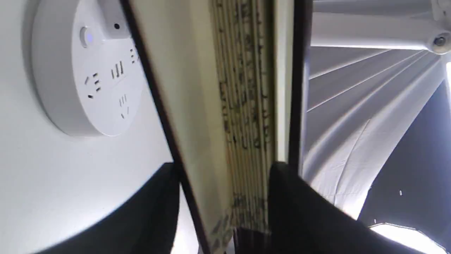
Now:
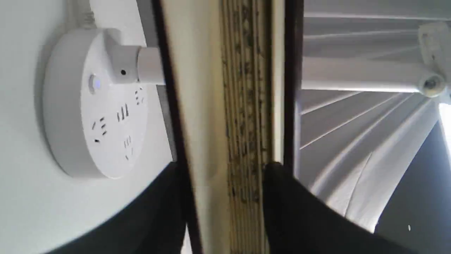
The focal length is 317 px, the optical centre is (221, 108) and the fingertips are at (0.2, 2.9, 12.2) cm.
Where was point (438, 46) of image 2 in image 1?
[450, 1]
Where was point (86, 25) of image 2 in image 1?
out of view
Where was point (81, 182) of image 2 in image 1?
[77, 139]
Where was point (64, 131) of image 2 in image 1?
[56, 85]
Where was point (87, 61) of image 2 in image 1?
[78, 10]
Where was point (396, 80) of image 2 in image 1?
[404, 38]
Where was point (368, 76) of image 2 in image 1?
[378, 33]
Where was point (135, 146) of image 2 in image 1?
[131, 106]
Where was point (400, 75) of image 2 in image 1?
[409, 32]
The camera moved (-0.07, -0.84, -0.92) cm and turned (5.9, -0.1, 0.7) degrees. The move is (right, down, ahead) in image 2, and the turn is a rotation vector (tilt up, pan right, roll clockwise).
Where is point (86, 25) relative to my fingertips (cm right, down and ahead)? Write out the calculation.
Same point in image 1: out of view, so can't triangulate
Estimated depth ≈ 28.8 cm
Right of the camera ≈ -12.1 cm
Down from the camera ≈ -7.4 cm
Offset = (right, down, depth) − fingertips = (-12.1, -7.4, 28.8) − (0.2, 2.9, 12.2) = (-12.3, -10.3, 16.6) cm
Would closing now pinch that exact spot? no
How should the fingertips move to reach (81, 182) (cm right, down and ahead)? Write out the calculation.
Same point in image 1: (77, 139)
Lens distortion: small
Without the rotation = (77, 139) rotated by (-5.9, 0.1, -0.7) degrees = (76, 174)
Disparity in y = 174 − 182 = -8 px, too small to triangulate
Estimated depth ≈ 30.4 cm
Right of the camera = (x − centre x) × depth / focal length = (81 − 221) × 30.4 / 317 = -13.4 cm
Down from the camera = (y − centre y) × depth / focal length = (182 − 108) × 30.4 / 317 = 7.1 cm
Offset = (right, down, depth) − fingertips = (-13.4, 7.1, 30.4) − (0.2, 2.9, 12.2) = (-13.6, 4.2, 18.2) cm
Would closing now pinch that exact spot? no
